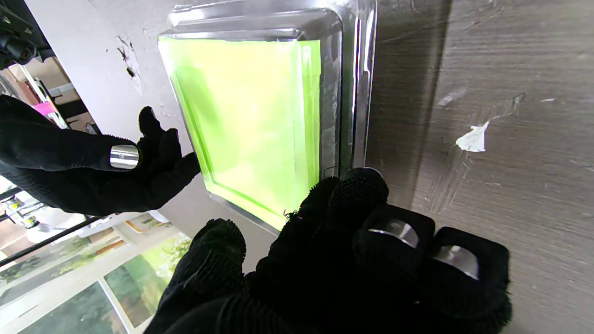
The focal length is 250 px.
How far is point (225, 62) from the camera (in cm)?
16.4
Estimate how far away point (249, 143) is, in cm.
18.5
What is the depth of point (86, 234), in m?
0.910
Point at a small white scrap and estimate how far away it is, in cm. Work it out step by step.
Position in the image: (471, 142)
Edges: (469, 151), (473, 126)
Size in pixels = √((473 - 469)² + (151 - 126)²) = 25 px
Actual size ≈ 1.3 cm
Distance = focal length × actual size / size in pixels = 250 × 1.3 / 25 = 13.0 cm
